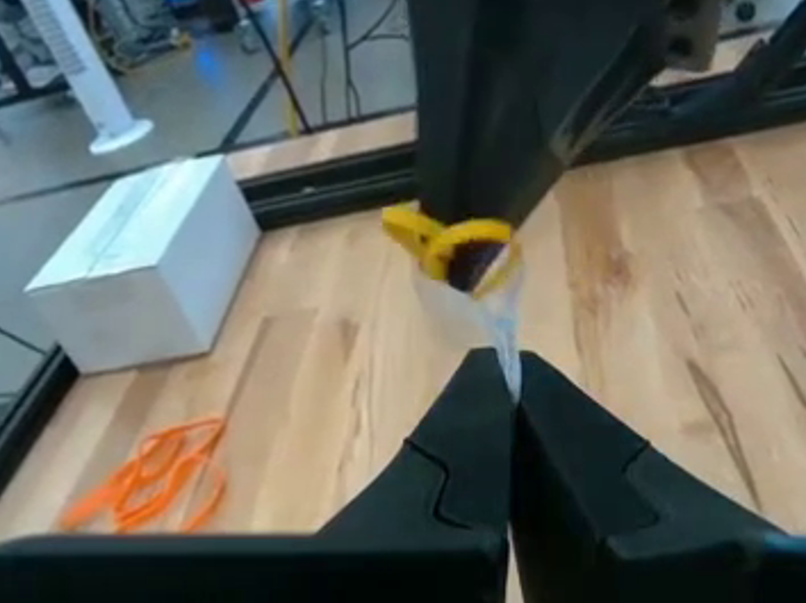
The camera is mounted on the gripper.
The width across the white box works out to 17.2cm.
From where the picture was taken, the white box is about 48.1cm away.
